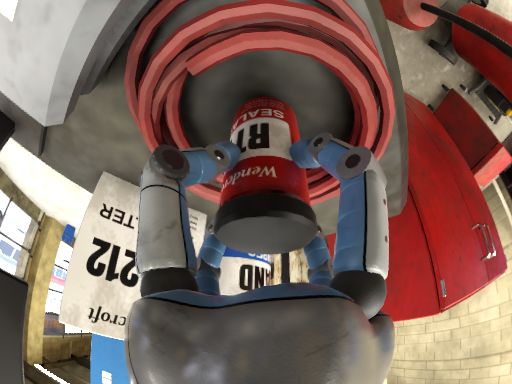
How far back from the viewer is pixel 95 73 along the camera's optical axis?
0.10m

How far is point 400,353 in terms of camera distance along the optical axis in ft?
8.74

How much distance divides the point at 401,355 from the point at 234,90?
17.317ft

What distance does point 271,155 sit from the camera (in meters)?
0.10

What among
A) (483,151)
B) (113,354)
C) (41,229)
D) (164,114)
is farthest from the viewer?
(41,229)

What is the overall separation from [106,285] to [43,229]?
5512 mm

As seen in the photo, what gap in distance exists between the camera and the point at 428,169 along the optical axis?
0.53 metres

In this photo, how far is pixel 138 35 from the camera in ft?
0.29

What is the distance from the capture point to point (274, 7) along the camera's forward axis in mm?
70

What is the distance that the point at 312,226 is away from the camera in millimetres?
93

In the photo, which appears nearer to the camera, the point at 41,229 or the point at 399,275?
the point at 399,275

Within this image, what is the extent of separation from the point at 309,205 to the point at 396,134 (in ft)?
0.48

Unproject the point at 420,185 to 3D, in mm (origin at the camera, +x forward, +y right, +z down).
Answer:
(466, 472, -19)

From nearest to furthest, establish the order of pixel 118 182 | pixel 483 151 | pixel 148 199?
1. pixel 148 199
2. pixel 118 182
3. pixel 483 151

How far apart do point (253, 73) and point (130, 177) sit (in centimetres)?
20.6

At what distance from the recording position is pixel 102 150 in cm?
19.5

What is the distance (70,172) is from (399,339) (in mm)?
5309

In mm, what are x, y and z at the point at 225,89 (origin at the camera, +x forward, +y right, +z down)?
(145, -23, -78)

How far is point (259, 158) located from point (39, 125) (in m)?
0.25

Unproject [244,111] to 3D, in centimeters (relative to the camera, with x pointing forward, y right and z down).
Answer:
(13.6, -0.8, -5.6)

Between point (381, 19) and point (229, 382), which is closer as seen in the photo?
point (229, 382)

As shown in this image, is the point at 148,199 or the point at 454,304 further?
the point at 454,304

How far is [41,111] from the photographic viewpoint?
69 millimetres
